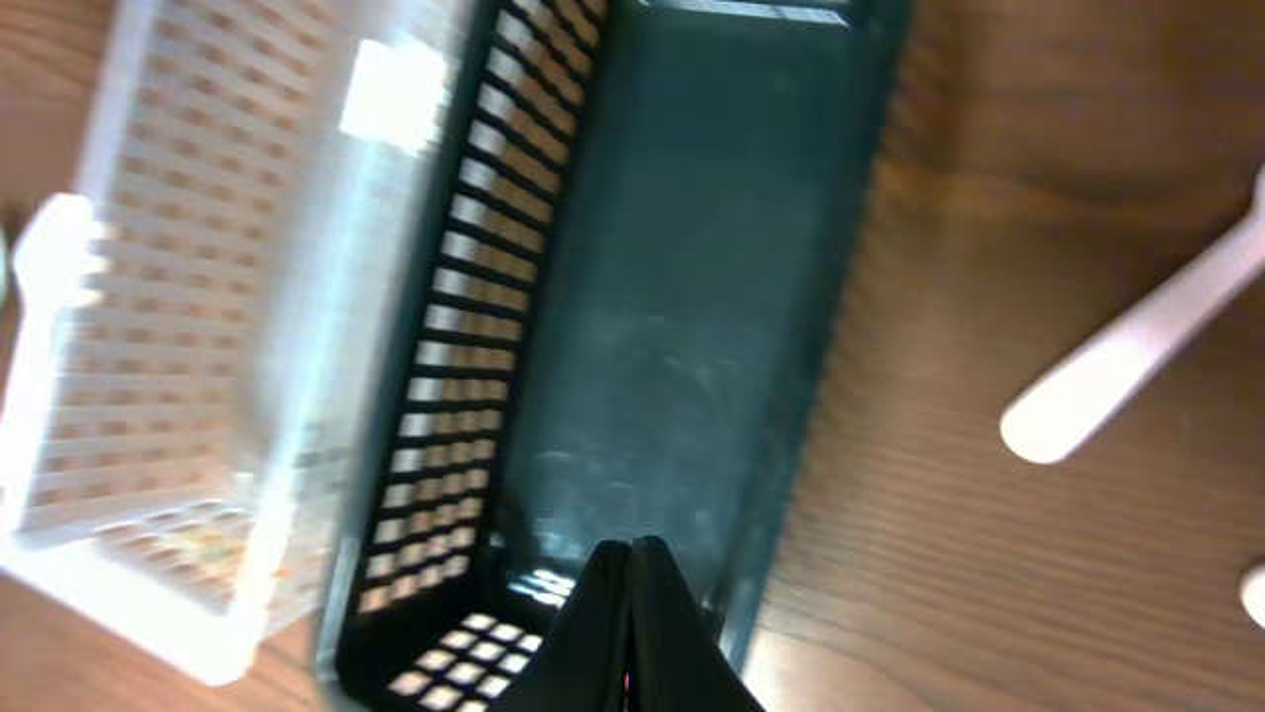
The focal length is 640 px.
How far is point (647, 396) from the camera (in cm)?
26.2
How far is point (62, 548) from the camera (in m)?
0.244
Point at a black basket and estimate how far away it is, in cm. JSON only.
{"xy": [643, 208], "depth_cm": 26.5}
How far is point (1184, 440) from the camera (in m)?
0.213
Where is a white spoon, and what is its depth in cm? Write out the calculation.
Pixel: (1064, 406)
Edges: (1134, 305), (1177, 351)
Span in the image = sqrt((1177 - 1134)^2 + (351 - 305)^2) = 63 px
True span: about 2.1 cm
Distance from the camera = focal length * true span / span in the image = 640 * 2.1 / 63 = 21.3 cm
